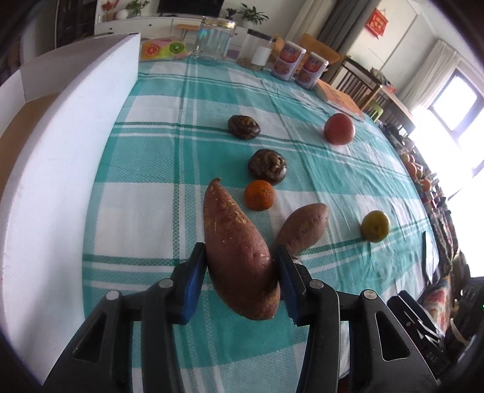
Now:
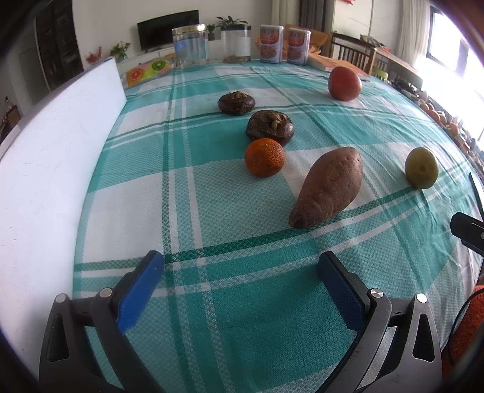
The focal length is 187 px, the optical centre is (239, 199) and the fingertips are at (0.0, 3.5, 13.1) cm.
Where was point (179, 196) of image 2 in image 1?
[188, 212]
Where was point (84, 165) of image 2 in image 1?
[95, 152]
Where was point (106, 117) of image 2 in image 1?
[118, 98]
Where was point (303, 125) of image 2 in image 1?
[293, 165]
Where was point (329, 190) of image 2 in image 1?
[299, 238]
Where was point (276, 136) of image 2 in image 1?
[272, 179]
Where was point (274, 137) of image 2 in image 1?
[270, 180]
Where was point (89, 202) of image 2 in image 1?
[98, 194]
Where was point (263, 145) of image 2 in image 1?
[263, 190]
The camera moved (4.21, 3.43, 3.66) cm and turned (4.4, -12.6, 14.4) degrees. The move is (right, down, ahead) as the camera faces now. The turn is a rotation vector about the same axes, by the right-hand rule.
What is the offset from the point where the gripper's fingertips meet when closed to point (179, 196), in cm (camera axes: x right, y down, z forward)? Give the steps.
Same point in image 1: (188, 212)
Lens distortion: small
With the camera's turn undone = (188, 212) rotated by (-4.4, 12.6, -14.4) degrees = (236, 233)
Parallax in x = 236 − 179 = 57 px
Pixels from centre = 236 − 239 = -3 px
Depth = (focal length × move right − pixels from centre × move ahead) / parallax = (187 × 4.21 − (-3) × 3.66) / 57 = (787.27 − (-10.98)) / 57 = 798.25 / 57 = 14.0 cm
Right of the camera = (x − centre x) × depth / focal length = (179 − 239) × 14.0 / 187 = -4.5 cm
Down from the camera = (y − centre y) × depth / focal length = (196 − 199) × 14.0 / 187 = -0.2 cm
From the fingertips = (right, down, depth) − fingertips = (-4.5, -0.2, 14.0) − (0.0, 3.5, 13.1) = (-4.5, -3.7, 0.9) cm
Is that point where the fingertips would close? no
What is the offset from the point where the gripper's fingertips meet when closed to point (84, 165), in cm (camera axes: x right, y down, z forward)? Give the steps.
Same point in image 1: (95, 152)
Lens distortion: too large to triangulate
Estimated depth ≈ 14.4 cm
Right of the camera ≈ -16.2 cm
Down from the camera ≈ -3.6 cm
From the fingertips = (right, down, depth) − fingertips = (-16.2, -3.6, 14.4) − (0.0, 3.5, 13.1) = (-16.2, -7.1, 1.3) cm
Is that point where the fingertips would close? no
